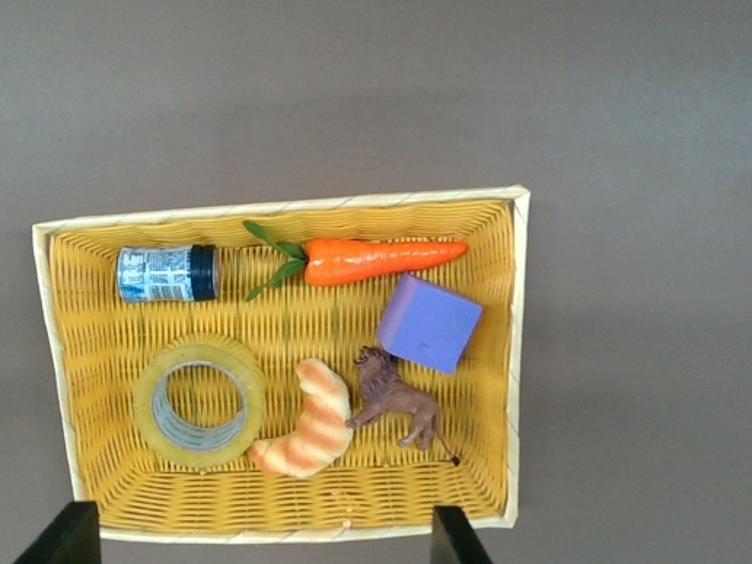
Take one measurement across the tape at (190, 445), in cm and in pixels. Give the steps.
Actual size ~ 11.1 cm
Opposite edges: (134, 401), (264, 401)
Apparent size = 264 - 134 = 130 px
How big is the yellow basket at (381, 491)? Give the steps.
Actual size ~ 38.4 cm
Opposite edges: (59, 390), (520, 355)
Apparent size = sqrt((520 - 59)**2 + (390 - 355)**2) = 462 px
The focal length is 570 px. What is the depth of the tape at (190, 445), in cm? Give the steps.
Distance = focal length * actual size / apparent size = 570 * 11.1 / 130 = 48.7 cm
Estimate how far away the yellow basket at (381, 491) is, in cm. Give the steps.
Distance = focal length * actual size / apparent size = 570 * 38.4 / 462 = 47.4 cm
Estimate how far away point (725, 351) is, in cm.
52.7
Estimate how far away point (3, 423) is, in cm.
54.5
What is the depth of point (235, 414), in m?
0.528
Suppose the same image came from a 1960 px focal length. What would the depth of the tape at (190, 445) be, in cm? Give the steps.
Distance = focal length * actual size / apparent size = 1960 * 11.1 / 130 = 167.4 cm
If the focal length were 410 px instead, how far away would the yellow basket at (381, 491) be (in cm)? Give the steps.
Distance = focal length * actual size / apparent size = 410 * 38.4 / 462 = 34.1 cm
